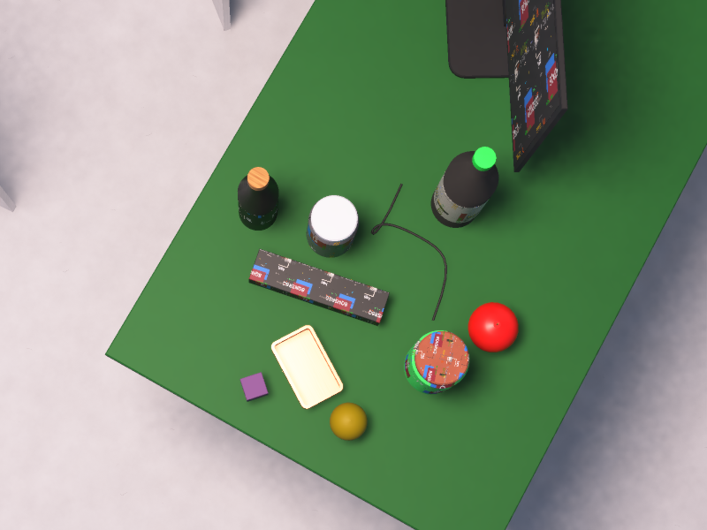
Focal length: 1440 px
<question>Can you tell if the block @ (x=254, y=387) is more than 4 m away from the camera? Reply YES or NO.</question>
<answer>NO</answer>
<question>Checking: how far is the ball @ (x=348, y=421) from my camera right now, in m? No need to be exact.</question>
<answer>~2.1 m</answer>
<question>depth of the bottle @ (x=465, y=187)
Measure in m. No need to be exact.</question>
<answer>~2.0 m</answer>
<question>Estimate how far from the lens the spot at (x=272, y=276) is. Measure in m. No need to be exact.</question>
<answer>~2.2 m</answer>
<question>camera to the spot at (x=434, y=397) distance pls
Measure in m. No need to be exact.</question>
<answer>~2.2 m</answer>
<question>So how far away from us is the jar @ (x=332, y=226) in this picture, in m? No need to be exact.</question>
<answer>~2.1 m</answer>
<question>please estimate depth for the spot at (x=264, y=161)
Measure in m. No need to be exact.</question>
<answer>~2.2 m</answer>
